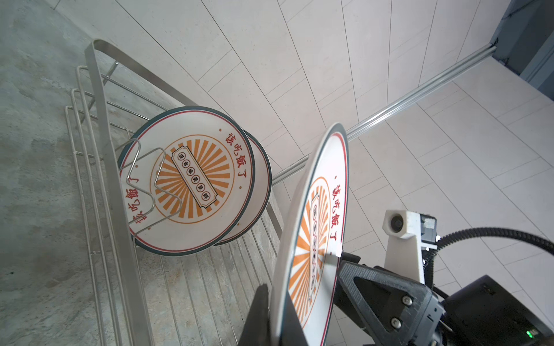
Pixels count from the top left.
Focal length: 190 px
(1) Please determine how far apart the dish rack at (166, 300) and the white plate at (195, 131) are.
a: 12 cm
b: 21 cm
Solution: b
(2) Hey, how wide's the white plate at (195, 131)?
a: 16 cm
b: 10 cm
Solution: a
